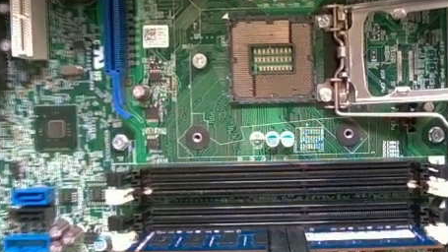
Does a 8 centimeters opening suffice to grasp the open processor socket at pixel (273, 60) across its width? Answer: yes
